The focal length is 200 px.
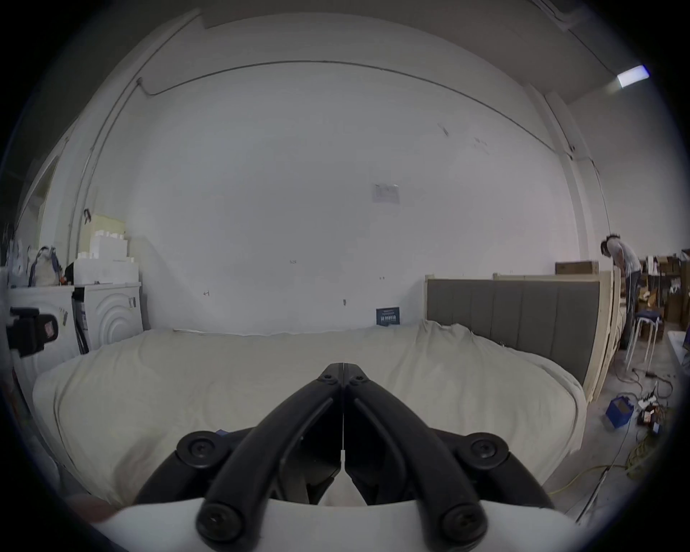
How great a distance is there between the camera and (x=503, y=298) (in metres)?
0.689

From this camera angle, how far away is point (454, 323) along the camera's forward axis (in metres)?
1.028

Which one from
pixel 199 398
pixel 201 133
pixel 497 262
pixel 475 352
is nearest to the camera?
pixel 199 398

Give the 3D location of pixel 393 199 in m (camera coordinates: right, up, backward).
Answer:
(0.365, 0.579, -1.453)

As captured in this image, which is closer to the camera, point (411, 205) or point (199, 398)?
point (199, 398)

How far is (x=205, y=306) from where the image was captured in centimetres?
121.2

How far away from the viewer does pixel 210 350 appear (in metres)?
0.807

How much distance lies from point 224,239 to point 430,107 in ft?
7.725

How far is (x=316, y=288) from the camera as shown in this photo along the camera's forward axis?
134.9cm

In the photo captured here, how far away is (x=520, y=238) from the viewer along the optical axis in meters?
1.738

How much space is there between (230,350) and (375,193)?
1377mm

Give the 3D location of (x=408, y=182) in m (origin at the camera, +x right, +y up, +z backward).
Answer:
(0.507, 0.757, -1.477)

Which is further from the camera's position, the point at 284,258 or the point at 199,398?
the point at 284,258

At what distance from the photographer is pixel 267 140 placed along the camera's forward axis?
4.231ft

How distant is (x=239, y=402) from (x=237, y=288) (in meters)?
0.954

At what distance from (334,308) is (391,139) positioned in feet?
4.785

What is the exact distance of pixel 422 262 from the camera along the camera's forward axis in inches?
58.37

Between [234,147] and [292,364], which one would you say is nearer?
[292,364]

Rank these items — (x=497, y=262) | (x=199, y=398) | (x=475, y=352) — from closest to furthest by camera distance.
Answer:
(x=199, y=398)
(x=475, y=352)
(x=497, y=262)

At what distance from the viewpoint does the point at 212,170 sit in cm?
122.1

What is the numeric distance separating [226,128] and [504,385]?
2.287 m

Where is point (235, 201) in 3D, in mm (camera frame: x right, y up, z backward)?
(-785, 537, -1259)

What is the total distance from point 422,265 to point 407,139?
44.03 inches
